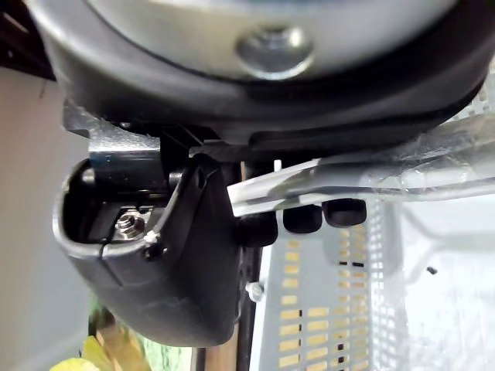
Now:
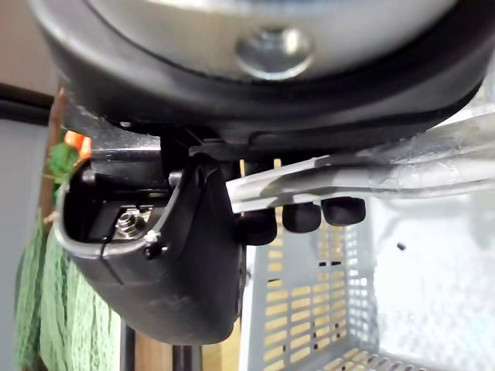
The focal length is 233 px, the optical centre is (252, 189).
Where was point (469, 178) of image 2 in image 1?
moved
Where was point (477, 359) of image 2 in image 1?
out of view
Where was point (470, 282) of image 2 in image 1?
out of view
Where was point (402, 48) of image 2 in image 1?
on the gripper
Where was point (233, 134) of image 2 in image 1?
on the gripper
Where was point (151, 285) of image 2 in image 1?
on the gripper
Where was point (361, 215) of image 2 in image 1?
on the gripper
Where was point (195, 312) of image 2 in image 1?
on the gripper
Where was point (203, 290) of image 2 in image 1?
on the gripper
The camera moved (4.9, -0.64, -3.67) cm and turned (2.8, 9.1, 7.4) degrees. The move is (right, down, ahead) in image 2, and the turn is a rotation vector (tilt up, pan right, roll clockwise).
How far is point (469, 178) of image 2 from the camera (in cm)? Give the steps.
Match in image 1: it moved, so can't triangulate
Depth ≈ 6.8 cm
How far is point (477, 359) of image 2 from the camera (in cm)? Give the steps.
Match in image 1: out of view, so can't triangulate
Depth ≈ 22.8 cm
